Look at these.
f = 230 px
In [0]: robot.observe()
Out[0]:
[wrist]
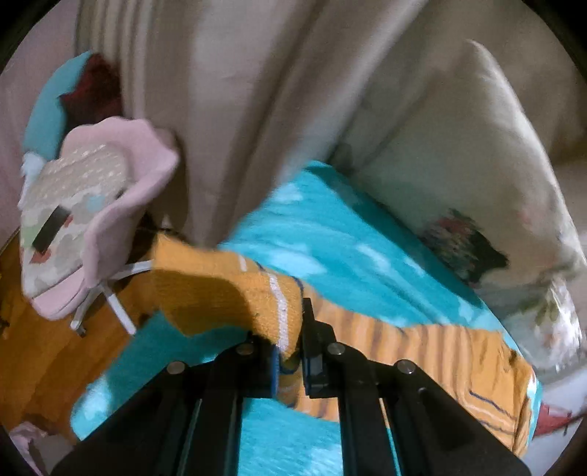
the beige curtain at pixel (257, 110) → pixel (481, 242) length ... 37 centimetres
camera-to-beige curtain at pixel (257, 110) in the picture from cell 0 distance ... 29 centimetres
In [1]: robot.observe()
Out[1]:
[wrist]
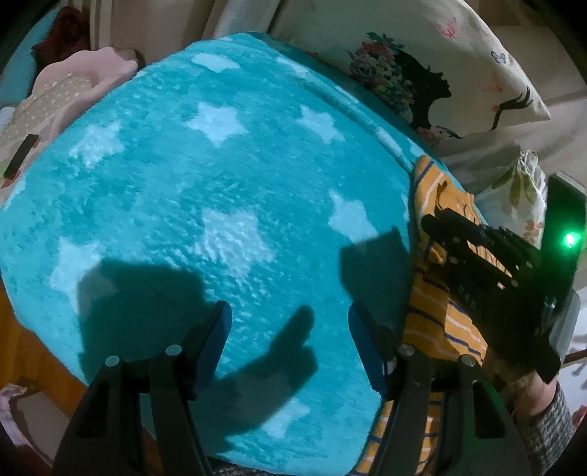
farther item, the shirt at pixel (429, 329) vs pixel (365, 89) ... pixel (365, 89)
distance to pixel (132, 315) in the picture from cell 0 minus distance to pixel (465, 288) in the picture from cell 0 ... 37 centimetres
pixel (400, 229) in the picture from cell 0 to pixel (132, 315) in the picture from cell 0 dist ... 92 centimetres
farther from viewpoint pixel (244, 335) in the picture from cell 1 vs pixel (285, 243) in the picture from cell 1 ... pixel (285, 243) in the picture from cell 1
